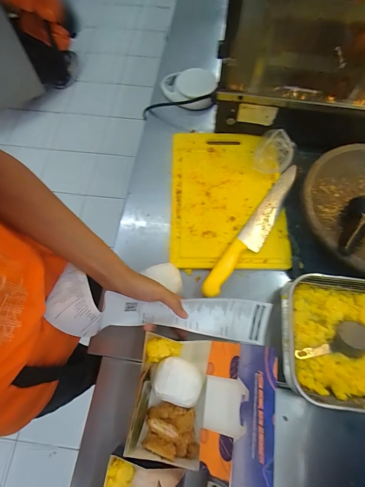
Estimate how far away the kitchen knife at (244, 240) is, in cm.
59.8
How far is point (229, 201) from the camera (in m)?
0.627
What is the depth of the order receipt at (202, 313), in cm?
46.9
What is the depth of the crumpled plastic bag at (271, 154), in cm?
64.3
